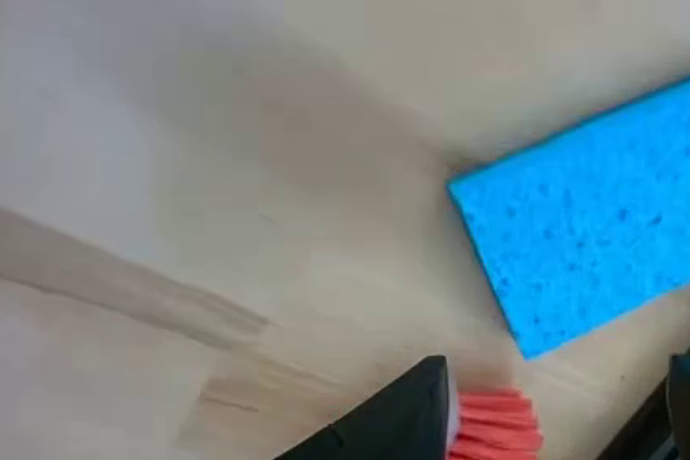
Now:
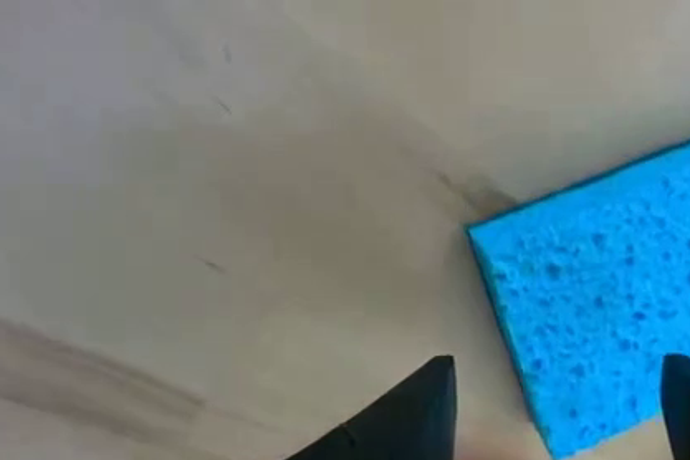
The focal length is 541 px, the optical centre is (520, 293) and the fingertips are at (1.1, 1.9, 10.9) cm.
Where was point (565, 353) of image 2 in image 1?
[525, 273]
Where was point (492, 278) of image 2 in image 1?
[465, 219]
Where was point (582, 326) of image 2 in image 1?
[536, 253]
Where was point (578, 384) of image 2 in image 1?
[537, 297]
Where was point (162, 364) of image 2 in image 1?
[237, 293]
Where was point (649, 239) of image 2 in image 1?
[582, 185]
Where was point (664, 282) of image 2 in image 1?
[598, 218]
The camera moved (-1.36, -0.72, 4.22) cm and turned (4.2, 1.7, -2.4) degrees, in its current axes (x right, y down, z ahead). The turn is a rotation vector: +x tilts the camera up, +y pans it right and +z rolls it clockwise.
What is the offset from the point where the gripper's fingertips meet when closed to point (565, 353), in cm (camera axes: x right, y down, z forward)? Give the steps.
In image 1: (525, 273)
Lens distortion: small
With the camera's turn undone = (525, 273) rotated by (-4.2, -1.7, 2.4) degrees = (509, 313)
Disparity in x = 509 - 565 = -56 px
Pixels from centre = 509 - 520 = -11 px
Depth = (focal length * move right - pixels from centre * move ahead) / disparity = (541 * (-1.36) - (-11) * 4.22) / (-56) = (-735.76 - (-46.42)) / (-56) = -689.34 / (-56) = 12.3 cm
Right of the camera = (x - centre x) * depth / focal length = (565 - 520) * 12.3 / 541 = 1.0 cm
Down from the camera = (y - centre y) * depth / focal length = (353 - 293) * 12.3 / 541 = 1.4 cm
Offset = (right, down, depth) - fingertips = (1.0, 1.4, 12.3) - (1.1, 1.9, 10.9) = (-0.1, -0.5, 1.4) cm
Between the fingers? maybe
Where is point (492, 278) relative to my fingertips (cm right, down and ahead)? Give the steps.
In image 1: (465, 219)
Lens distortion: small
With the camera's turn undone = (465, 219) rotated by (-4.2, -1.7, 2.4) degrees = (452, 256)
Disparity in x = 452 - 492 = -40 px
Pixels from centre = 452 - 520 = -68 px
Depth = (focal length * move right - pixels from centre * move ahead) / disparity = (541 * (-1.36) - (-68) * 4.22) / (-40) = (-735.76 - (-286.96)) / (-40) = -448.8 / (-40) = 11.2 cm
Right of the camera = (x - centre x) * depth / focal length = (492 - 520) * 11.2 / 541 = -0.6 cm
Down from the camera = (y - centre y) * depth / focal length = (278 - 293) * 11.2 / 541 = -0.3 cm
Offset = (right, down, depth) - fingertips = (-0.6, -0.3, 11.2) - (1.1, 1.9, 10.9) = (-1.7, -2.2, 0.3) cm
Between the fingers? no
